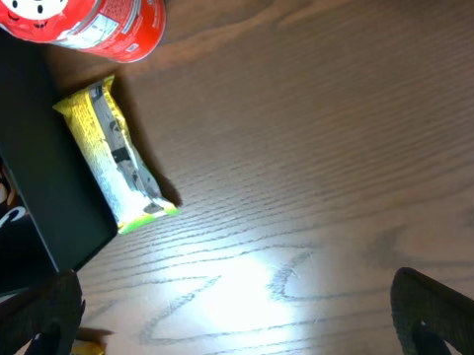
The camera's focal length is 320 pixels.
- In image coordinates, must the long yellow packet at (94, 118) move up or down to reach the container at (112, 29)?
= up
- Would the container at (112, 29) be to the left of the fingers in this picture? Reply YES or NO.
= YES
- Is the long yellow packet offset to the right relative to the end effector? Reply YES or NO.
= NO
